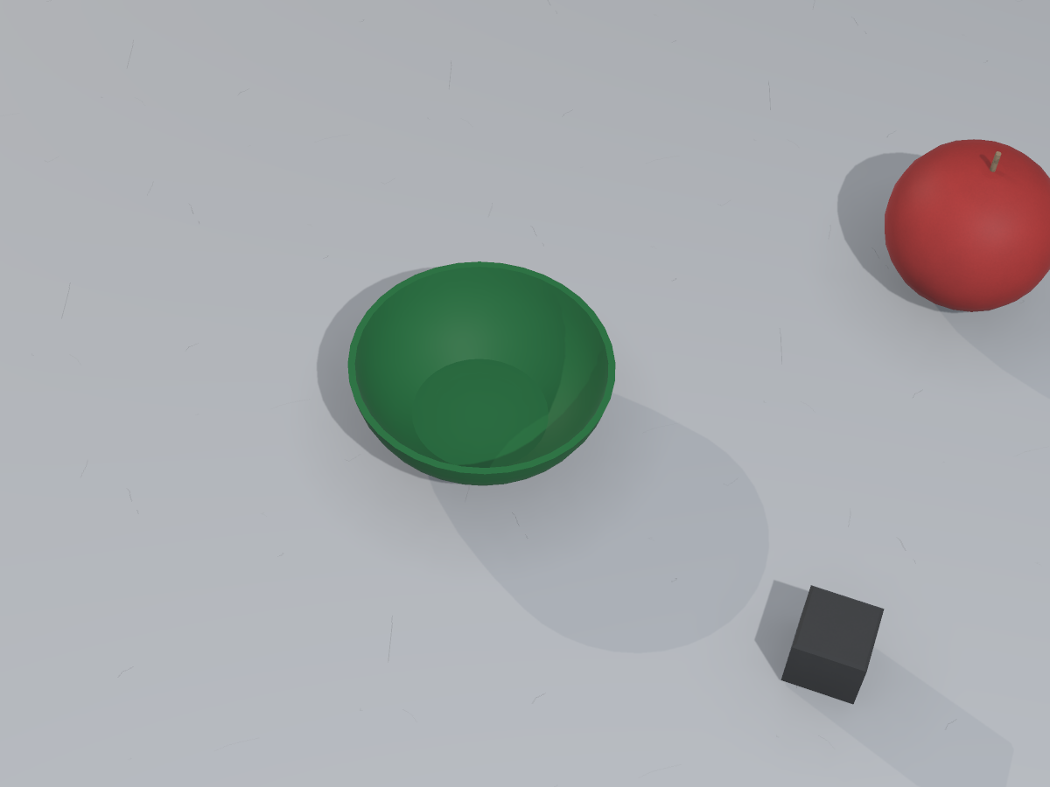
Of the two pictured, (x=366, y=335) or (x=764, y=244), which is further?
(x=764, y=244)

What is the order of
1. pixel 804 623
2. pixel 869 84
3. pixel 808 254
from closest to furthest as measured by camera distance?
1. pixel 804 623
2. pixel 808 254
3. pixel 869 84

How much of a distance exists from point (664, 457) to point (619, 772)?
0.148 metres

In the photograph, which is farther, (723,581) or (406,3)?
(406,3)

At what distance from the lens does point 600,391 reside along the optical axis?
29.87 inches

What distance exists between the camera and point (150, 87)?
0.898 m

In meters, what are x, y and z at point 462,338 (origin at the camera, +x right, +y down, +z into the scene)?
(-0.028, -0.024, 0.798)

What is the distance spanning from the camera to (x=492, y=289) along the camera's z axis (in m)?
0.792

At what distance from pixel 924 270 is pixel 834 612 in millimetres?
178

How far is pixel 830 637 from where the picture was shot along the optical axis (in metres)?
0.694

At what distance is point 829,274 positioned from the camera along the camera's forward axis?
33.18 inches

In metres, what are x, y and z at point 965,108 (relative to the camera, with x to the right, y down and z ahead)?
(0.222, -0.144, 0.912)

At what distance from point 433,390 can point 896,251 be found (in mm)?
216

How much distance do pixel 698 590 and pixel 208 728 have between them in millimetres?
203

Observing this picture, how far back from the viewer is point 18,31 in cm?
91.8

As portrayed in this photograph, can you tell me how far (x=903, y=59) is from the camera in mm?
933

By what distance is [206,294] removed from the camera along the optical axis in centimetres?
82.0
